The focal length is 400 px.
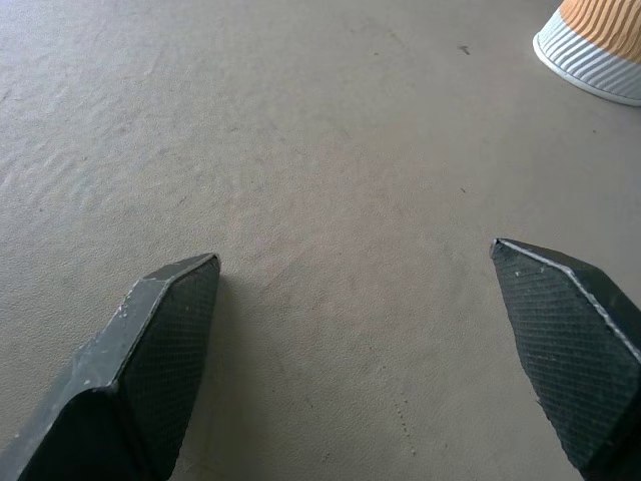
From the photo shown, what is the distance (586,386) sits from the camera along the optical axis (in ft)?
0.21

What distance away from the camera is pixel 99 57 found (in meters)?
0.15

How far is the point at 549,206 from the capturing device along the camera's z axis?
14.5cm

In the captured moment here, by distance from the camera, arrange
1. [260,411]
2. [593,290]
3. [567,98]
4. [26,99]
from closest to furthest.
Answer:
[593,290], [260,411], [26,99], [567,98]

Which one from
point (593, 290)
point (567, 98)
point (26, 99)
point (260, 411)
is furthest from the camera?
point (567, 98)

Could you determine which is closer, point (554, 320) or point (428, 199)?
point (554, 320)

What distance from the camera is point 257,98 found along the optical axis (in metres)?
0.15

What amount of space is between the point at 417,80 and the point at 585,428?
0.15 m

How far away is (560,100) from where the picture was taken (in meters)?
0.20

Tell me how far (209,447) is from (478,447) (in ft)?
0.20

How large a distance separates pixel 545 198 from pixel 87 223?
0.15 metres

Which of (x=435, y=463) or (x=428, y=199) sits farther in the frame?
(x=428, y=199)

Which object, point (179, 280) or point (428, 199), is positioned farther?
point (428, 199)

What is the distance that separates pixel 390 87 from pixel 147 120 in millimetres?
100

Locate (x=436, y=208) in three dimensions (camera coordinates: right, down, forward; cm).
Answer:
(3.8, -1.1, 13.2)

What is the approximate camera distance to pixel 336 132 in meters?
0.14

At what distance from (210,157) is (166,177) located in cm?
1.6

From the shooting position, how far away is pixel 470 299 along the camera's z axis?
11.3 cm

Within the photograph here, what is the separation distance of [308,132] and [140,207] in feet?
0.21

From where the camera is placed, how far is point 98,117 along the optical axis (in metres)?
0.13

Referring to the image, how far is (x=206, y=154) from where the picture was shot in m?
0.13

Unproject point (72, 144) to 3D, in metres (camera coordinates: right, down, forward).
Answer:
(-0.076, -0.030, 0.119)

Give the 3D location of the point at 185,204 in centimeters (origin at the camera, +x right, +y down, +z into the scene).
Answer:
(-3.9, -1.1, 11.4)
